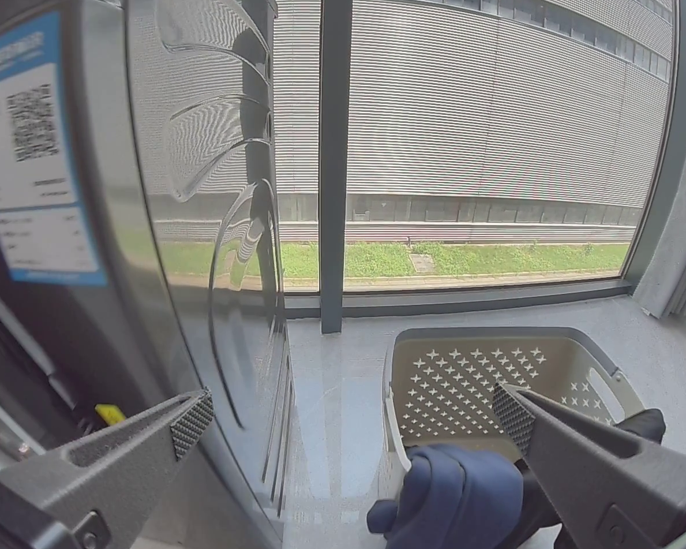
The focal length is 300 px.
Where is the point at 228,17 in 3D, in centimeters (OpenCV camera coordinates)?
(-9.3, -20.1, 17.8)

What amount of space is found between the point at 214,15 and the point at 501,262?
1.174 metres

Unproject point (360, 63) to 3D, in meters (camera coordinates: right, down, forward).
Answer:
(0.047, -0.577, 0.703)

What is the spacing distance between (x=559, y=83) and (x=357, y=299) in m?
1.025

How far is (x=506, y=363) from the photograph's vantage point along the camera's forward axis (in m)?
0.499

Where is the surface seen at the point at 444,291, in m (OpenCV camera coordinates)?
(0.380, 0.069, 1.098)

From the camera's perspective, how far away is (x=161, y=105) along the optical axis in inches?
4.70

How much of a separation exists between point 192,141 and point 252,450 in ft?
1.020

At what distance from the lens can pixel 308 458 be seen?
0.604 metres

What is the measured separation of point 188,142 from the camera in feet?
0.508

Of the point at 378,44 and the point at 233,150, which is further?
the point at 378,44

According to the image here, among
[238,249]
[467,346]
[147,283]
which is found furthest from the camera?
[467,346]

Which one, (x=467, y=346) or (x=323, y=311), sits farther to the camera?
(x=323, y=311)

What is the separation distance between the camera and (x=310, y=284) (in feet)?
3.402

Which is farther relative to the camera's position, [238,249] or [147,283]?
[238,249]

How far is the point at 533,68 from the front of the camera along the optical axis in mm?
711

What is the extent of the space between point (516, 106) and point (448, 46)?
294mm

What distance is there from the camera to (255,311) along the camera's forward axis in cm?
33.9

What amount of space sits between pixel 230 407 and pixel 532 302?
46.85 inches

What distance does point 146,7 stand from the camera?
8.6 cm

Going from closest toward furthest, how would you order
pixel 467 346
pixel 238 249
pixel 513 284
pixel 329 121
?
pixel 238 249, pixel 467 346, pixel 329 121, pixel 513 284

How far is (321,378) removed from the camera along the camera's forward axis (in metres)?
0.806

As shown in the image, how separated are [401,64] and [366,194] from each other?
0.400 meters
